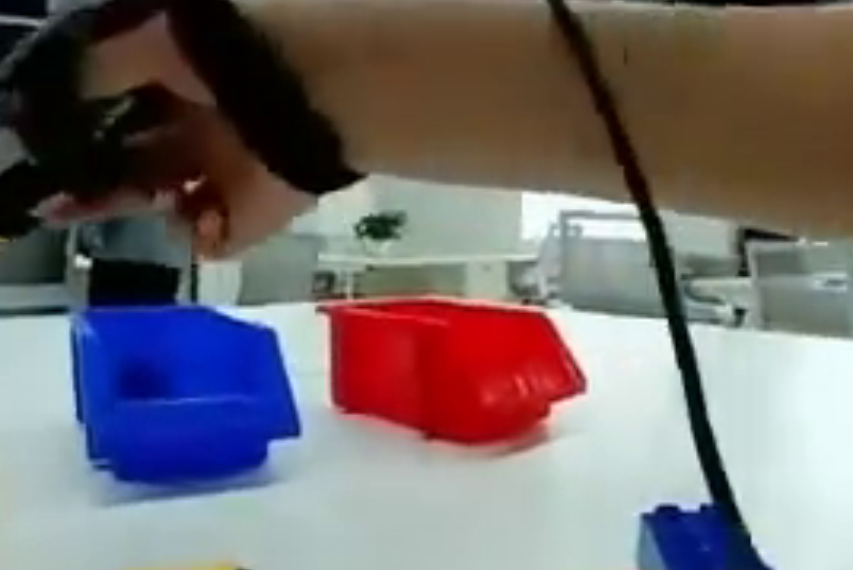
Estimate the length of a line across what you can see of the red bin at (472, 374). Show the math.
Actual size ≈ 18.1 cm
Opposite edges: (332, 372), (577, 372)
Size in the image = 577 − 332 = 245 px
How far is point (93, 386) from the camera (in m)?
0.32
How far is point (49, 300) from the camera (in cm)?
244.9
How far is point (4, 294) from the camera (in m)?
2.31
